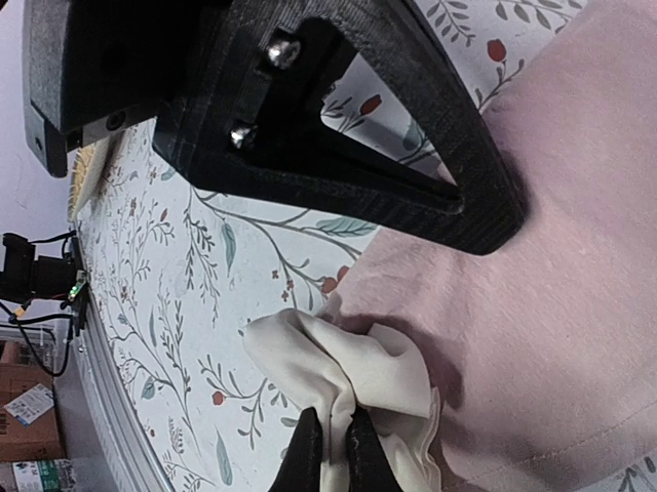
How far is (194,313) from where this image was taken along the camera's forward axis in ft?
0.580

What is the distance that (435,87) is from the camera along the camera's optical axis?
0.057m

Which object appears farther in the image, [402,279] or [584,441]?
[402,279]

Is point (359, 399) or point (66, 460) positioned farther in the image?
point (66, 460)

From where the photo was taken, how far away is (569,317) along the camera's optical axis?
65 mm

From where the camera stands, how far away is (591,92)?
0.222ft

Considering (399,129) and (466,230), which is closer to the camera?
(466,230)

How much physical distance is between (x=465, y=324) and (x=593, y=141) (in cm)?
5.7

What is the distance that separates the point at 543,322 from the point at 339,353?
0.052m

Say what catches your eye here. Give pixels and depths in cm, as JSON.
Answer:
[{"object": "cream waistband", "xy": [339, 360], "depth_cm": 8.9}]

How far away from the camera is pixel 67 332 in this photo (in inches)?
17.46

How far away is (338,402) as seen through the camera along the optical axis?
8.4cm

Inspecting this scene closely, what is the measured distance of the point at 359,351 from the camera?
8.6 cm

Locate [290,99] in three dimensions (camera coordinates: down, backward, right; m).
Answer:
(-0.033, -0.074, -0.009)

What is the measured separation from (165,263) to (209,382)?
0.292ft

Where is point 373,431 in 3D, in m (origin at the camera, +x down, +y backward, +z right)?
(0.046, -0.077, 0.011)

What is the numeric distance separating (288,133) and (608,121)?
0.083m

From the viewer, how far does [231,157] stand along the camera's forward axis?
0.074 m
